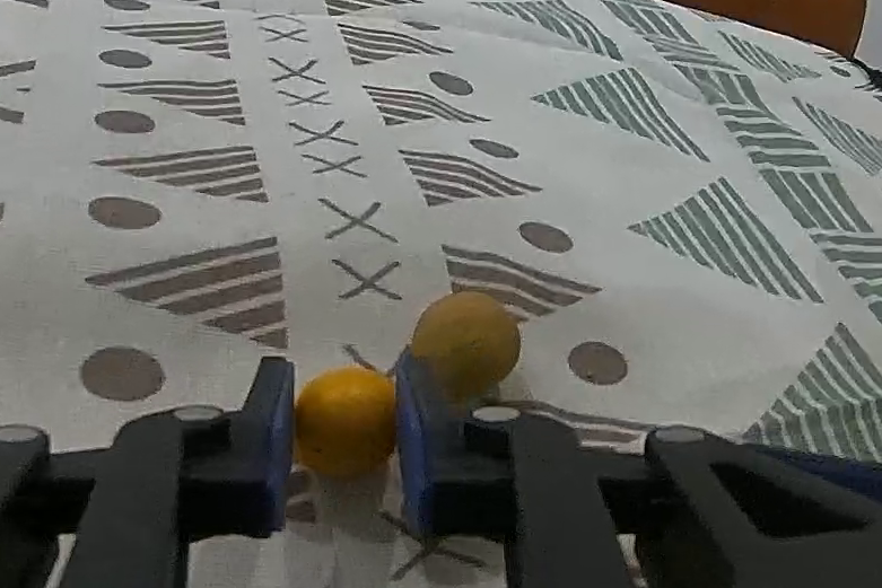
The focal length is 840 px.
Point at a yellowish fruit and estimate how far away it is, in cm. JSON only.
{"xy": [342, 410], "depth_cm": 13.7}
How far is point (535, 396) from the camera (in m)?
0.205
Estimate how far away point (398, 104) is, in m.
0.300
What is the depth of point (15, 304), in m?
0.183
